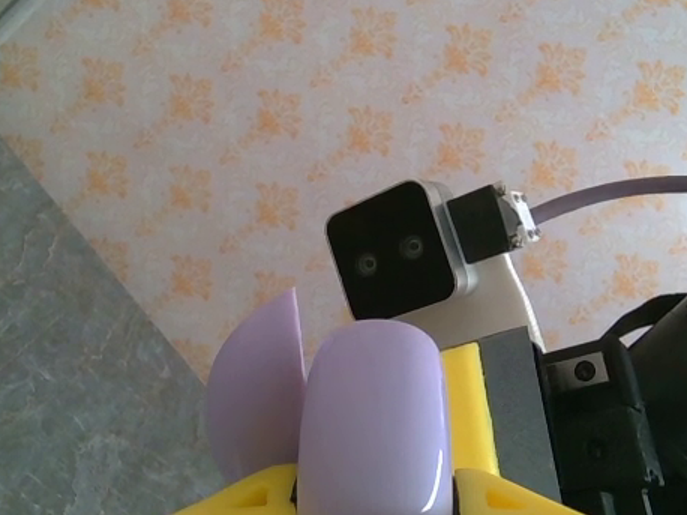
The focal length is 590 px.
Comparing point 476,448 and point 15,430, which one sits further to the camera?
point 15,430

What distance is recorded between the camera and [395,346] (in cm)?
7.8

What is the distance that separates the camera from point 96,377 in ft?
1.542

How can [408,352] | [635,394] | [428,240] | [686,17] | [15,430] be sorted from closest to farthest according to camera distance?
1. [408,352]
2. [635,394]
3. [428,240]
4. [15,430]
5. [686,17]

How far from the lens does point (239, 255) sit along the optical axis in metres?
0.637

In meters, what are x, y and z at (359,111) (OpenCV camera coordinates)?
(0.017, -0.146, 0.601)

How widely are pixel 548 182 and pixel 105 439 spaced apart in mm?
458

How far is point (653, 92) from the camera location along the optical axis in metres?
0.560

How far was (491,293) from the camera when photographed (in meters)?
0.197

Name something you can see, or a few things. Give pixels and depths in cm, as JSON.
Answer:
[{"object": "lilac case", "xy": [368, 479], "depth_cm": 6.6}]

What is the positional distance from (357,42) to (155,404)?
1.279 feet

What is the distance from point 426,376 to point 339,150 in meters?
0.547

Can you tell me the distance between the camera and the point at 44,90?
2.109 ft

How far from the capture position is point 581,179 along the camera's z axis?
1.901 ft

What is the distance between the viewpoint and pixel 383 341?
7.9 cm

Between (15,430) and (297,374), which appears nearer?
(297,374)

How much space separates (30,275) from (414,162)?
36.1 cm

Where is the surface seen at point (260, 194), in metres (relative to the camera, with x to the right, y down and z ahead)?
(-0.086, -0.065, 0.626)
